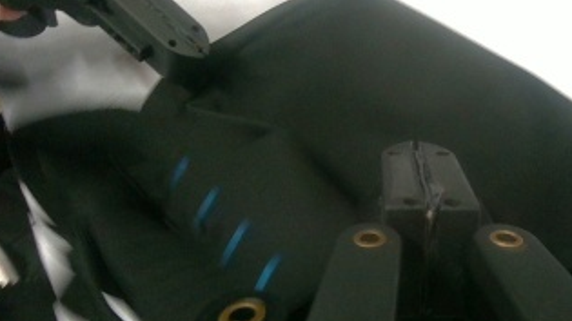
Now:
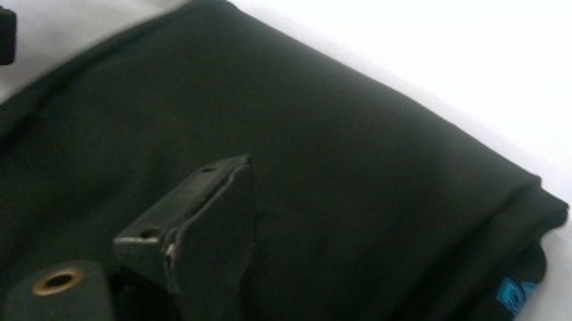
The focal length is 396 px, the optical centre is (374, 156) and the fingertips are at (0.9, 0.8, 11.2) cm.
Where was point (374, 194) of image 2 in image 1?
[507, 186]
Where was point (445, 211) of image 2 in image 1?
out of view
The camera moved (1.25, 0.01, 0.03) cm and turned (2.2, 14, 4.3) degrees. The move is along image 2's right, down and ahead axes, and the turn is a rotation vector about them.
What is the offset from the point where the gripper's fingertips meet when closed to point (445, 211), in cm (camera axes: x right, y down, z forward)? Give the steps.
Match in image 1: out of view, so can't triangulate
Depth by eye ≈ 14.7 cm
Right of the camera = (x − centre x) × depth / focal length = (445 − 374) × 14.7 / 396 = 2.6 cm
Down from the camera = (y − centre y) × depth / focal length = (211 − 156) × 14.7 / 396 = 2.0 cm
Offset = (right, down, depth) − fingertips = (2.6, 2.0, 14.7) − (0.9, 0.8, 11.2) = (1.7, 1.2, 3.5) cm
If I closed now, would that point be between the fingertips? no
